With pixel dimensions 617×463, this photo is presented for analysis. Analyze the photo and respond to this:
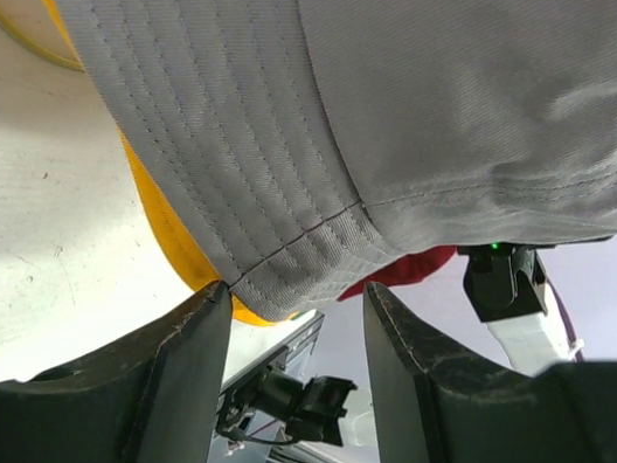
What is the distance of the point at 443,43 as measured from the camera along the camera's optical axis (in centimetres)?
9.6

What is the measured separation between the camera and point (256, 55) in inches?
4.25

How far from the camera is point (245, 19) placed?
10.4 centimetres

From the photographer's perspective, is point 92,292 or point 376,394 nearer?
point 376,394

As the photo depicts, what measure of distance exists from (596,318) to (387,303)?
2.752 ft

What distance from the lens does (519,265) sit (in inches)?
15.31

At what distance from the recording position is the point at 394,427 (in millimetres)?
87

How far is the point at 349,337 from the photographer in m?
0.938

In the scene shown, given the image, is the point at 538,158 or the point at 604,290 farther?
the point at 604,290

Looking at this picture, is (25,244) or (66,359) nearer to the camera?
(25,244)

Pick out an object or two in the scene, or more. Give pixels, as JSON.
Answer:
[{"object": "yellow hat", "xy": [170, 235]}]

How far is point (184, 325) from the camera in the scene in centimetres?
10.1

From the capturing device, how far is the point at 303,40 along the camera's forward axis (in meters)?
0.105

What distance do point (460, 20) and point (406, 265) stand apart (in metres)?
0.464

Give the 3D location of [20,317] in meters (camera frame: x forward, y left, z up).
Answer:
(0.242, 0.153, -0.046)

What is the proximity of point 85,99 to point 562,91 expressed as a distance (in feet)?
0.725

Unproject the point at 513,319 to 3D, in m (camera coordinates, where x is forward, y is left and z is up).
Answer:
(0.407, -0.184, -0.079)

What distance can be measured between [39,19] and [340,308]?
0.801m
